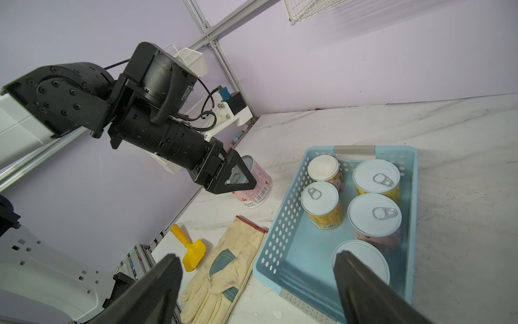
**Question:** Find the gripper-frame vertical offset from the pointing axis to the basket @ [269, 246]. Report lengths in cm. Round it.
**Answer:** Go 21cm down.

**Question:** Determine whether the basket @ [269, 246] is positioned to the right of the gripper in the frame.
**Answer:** Yes.

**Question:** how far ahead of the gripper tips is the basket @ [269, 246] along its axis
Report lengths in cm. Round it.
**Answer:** About 18cm along the axis.

